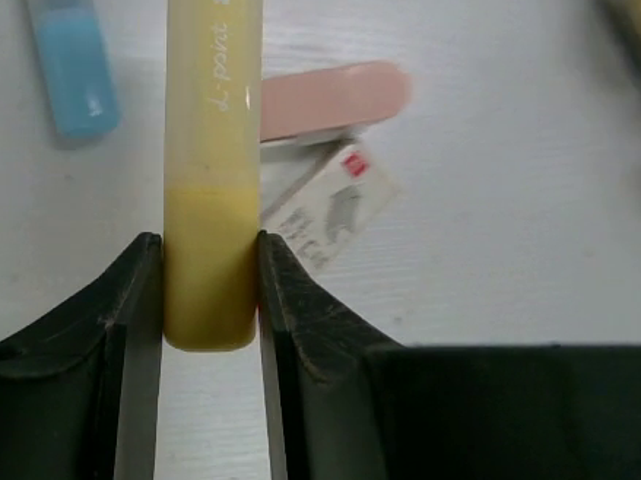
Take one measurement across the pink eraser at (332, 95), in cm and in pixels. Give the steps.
Physical size ≈ 2.2 cm
Edge pixels: (328, 69), (338, 130)
Size in the image = √((338 - 328)² + (130 - 69)²) = 62 px
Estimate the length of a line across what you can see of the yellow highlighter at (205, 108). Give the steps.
Physical size ≈ 2.2 cm
Edge pixels: (167, 108), (258, 109)
Size in the image = √((258 - 167)² + (109 - 108)²) = 91 px
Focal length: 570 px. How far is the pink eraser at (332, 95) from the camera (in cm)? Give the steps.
Distance = focal length · physical size / size in the image = 570 · 2.2 / 62 = 20.2 cm
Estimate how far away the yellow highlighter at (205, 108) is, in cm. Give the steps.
Distance = focal length · physical size / size in the image = 570 · 2.2 / 91 = 13.8 cm
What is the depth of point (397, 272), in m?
0.24
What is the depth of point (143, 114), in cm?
22.4
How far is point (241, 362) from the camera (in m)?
0.23
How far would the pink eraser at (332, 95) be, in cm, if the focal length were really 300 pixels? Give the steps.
Distance = focal length · physical size / size in the image = 300 · 2.2 / 62 = 10.6 cm
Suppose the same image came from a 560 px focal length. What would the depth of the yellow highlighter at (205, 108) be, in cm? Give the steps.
Distance = focal length · physical size / size in the image = 560 · 2.2 / 91 = 13.5 cm
